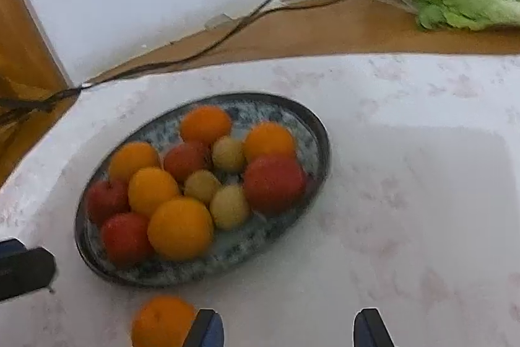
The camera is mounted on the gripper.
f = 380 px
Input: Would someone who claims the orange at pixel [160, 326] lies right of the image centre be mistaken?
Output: yes
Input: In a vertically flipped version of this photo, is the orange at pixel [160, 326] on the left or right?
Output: left
